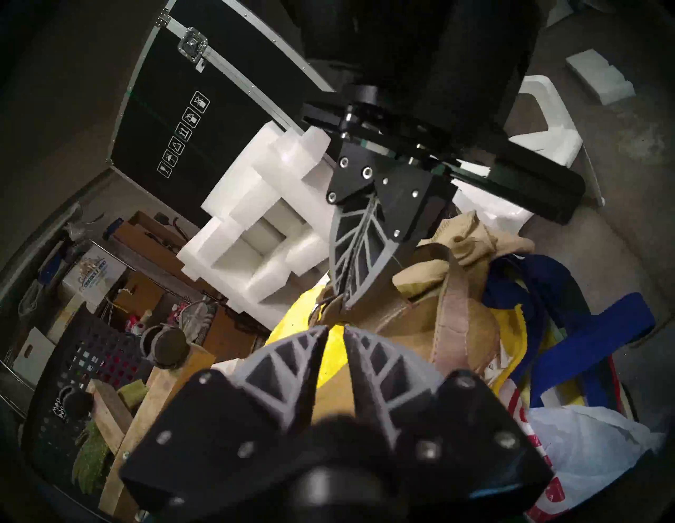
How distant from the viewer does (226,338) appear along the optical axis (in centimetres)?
175.3

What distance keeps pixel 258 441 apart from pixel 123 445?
35.9cm

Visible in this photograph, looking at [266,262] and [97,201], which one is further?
[97,201]

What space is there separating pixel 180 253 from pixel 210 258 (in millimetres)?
134

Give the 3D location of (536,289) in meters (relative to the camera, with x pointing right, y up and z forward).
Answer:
(0.153, -0.023, 0.179)

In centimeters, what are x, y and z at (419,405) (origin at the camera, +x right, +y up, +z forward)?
(2.4, -4.2, 7.0)

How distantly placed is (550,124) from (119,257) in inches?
121.16

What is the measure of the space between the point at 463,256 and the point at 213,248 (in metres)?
0.99

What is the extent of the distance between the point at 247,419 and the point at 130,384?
1.601 feet

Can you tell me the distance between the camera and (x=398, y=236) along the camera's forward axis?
0.12m

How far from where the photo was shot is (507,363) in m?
0.15

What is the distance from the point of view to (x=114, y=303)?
5.351ft

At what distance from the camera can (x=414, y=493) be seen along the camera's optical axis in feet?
0.14

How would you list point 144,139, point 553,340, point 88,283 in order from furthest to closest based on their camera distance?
point 88,283 > point 144,139 > point 553,340

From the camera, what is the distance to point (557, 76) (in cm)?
139.5

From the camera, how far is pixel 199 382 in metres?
0.07

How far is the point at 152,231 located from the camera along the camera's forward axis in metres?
2.53

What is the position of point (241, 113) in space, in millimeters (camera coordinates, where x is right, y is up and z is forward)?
(-369, 572, 948)

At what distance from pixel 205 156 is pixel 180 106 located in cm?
23.0

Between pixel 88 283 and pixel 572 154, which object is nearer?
pixel 572 154

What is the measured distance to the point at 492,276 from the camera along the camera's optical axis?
0.22 meters

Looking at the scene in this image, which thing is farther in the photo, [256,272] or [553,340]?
[256,272]

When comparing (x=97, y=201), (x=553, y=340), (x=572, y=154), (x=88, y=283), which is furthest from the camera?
(x=97, y=201)
